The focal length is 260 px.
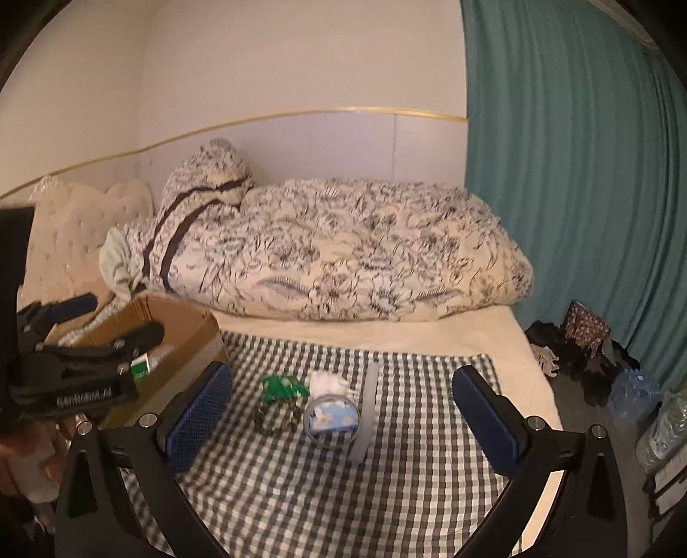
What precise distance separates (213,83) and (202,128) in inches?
11.56

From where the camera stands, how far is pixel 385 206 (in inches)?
30.02

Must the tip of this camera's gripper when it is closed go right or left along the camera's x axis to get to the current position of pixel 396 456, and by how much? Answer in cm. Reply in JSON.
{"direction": "right", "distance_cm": 7.4}

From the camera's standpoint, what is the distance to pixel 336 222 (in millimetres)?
741

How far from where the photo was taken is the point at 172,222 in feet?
2.035

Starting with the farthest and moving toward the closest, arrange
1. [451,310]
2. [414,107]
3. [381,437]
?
[414,107], [451,310], [381,437]

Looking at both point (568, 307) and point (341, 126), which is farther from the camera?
point (568, 307)

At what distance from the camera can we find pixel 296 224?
68.3 cm

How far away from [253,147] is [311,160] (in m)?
0.340

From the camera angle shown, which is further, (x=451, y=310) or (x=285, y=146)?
(x=285, y=146)

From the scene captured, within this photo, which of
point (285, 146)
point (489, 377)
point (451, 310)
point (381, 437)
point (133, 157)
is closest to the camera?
point (381, 437)

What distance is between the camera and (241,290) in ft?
1.940

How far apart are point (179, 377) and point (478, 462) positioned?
441mm

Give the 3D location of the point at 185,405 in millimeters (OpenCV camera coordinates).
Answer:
(-57, 43, 78)

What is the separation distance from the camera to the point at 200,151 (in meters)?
0.912

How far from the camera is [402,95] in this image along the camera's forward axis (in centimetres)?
94.1

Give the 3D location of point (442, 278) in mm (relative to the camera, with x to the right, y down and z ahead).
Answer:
(235, -24, 594)

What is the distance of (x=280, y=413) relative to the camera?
0.395 metres

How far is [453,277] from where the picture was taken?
596mm

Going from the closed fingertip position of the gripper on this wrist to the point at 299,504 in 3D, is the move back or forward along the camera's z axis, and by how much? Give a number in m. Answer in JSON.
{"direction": "forward", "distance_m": 0.124}

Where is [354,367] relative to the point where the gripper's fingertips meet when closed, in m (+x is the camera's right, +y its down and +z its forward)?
(0.021, 0.110, 0.353)

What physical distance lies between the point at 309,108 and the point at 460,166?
0.758 meters

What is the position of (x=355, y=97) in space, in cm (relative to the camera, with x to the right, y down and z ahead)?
(5.9, -87.9, 99.0)

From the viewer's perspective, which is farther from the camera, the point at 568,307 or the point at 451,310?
the point at 568,307

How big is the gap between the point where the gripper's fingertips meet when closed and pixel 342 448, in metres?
0.287

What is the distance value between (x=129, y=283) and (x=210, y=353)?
24.59 inches

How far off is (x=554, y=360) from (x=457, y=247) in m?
1.177
